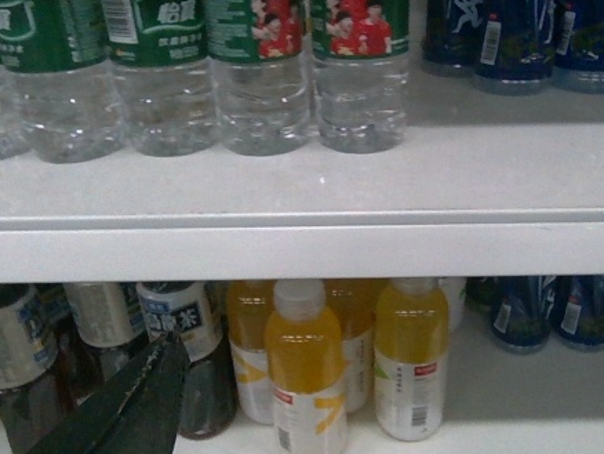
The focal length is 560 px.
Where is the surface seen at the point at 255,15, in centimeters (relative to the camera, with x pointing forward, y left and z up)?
(32.2, 2.6, 12.1)

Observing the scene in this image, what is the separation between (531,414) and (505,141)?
0.30 m

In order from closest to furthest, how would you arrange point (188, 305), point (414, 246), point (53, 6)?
point (414, 246)
point (53, 6)
point (188, 305)

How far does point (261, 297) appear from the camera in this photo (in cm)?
47.9

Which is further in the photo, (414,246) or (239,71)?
(239,71)

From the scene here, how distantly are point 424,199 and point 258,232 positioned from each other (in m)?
0.09

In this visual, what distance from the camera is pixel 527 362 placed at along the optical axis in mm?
587

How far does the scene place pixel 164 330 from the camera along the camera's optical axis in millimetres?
472

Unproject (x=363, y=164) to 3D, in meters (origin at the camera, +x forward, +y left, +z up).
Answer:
(0.351, -0.039, 0.040)

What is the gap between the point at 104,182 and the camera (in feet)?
1.15

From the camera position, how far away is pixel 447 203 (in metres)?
0.30

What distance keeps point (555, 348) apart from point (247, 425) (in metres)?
0.35

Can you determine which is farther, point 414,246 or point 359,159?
point 359,159

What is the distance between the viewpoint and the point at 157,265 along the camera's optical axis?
0.31 m

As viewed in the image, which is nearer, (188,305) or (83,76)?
(83,76)

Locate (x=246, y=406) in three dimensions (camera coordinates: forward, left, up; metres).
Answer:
(0.536, 0.053, -0.171)

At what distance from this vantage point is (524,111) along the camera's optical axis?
0.43m

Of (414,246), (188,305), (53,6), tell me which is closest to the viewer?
(414,246)

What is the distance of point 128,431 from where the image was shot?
0.262ft

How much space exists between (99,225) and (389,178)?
0.17 metres

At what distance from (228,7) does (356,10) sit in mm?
73

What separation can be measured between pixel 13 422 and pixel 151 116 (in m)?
0.31

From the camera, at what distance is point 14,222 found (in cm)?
31.6
